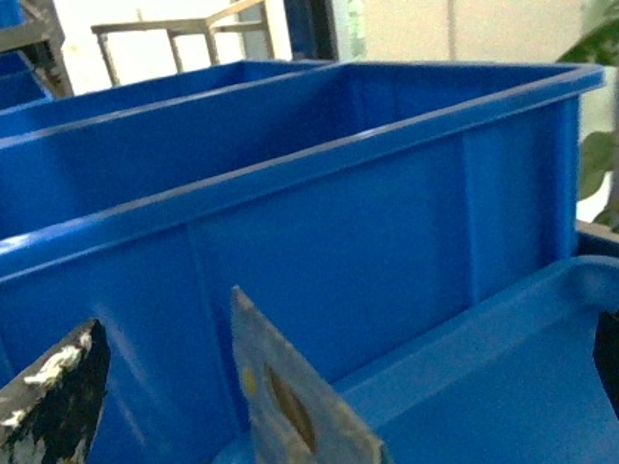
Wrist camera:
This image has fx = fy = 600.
[request] Please say distance from gripper finger tip until the large blue bin seen at (395,192). In inches, please.
[reply] Roughly 11.7 inches
